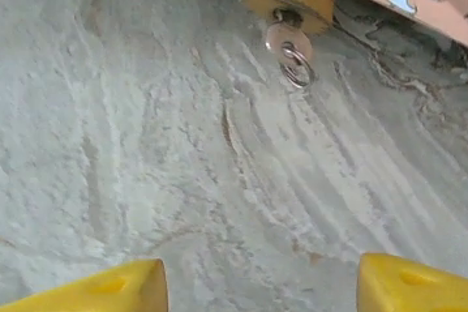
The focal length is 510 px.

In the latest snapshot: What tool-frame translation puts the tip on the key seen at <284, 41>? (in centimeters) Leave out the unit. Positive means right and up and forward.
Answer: (0.7, 1.8, 7.6)
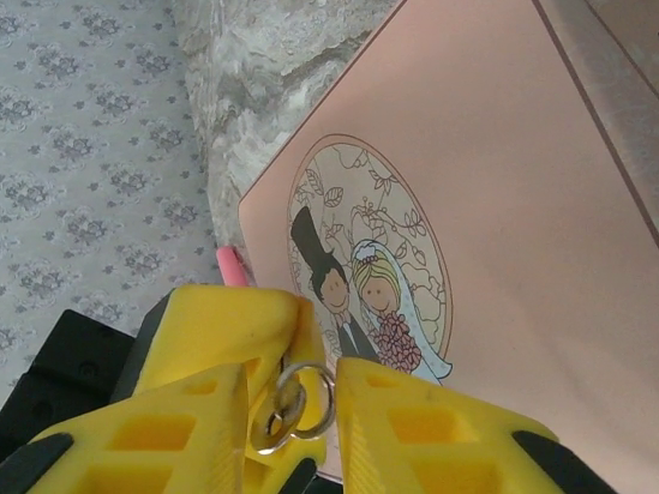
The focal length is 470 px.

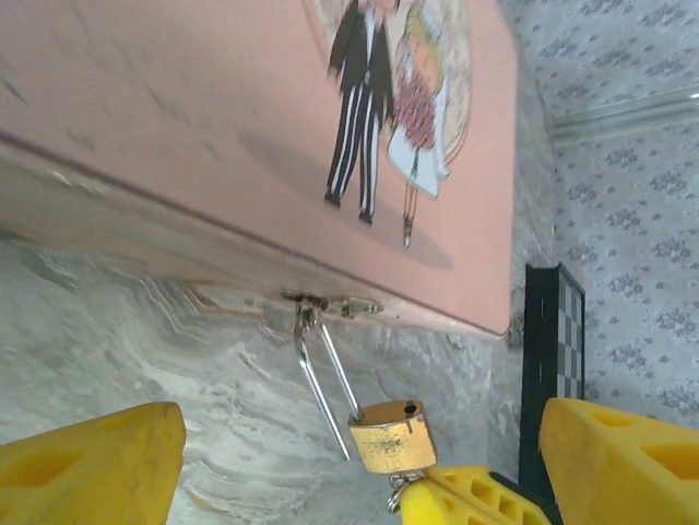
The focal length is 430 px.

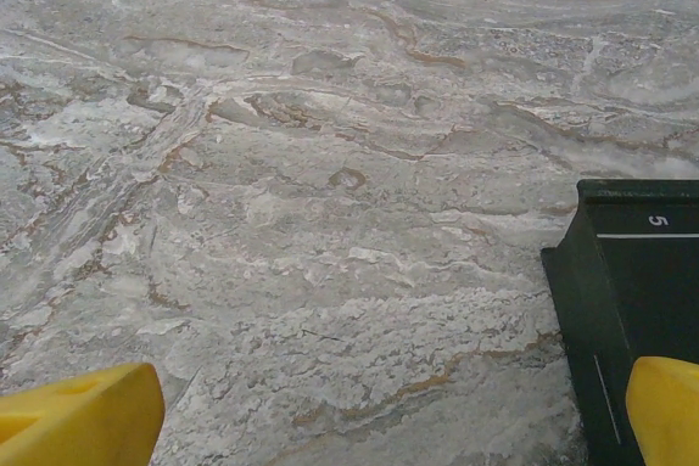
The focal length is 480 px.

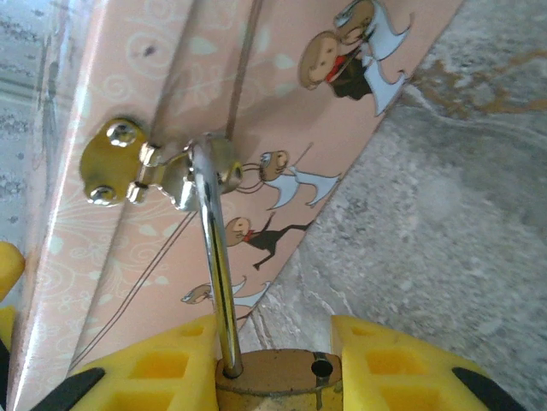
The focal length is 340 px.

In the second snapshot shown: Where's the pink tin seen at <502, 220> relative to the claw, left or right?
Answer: right
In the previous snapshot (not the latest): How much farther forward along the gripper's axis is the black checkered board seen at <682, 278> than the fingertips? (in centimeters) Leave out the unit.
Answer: 3.8
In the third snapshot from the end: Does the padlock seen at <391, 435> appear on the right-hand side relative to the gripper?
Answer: yep
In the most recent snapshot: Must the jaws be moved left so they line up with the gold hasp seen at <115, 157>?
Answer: yep
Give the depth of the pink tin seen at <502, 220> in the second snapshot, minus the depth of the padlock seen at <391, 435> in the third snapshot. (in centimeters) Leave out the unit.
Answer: -2.3
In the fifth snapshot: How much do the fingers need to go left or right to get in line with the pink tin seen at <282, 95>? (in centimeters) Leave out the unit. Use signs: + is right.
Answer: 0.1
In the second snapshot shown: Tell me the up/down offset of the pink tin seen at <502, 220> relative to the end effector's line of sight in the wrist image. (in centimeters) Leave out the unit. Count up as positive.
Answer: 1.0
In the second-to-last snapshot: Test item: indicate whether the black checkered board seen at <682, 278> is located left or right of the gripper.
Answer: right
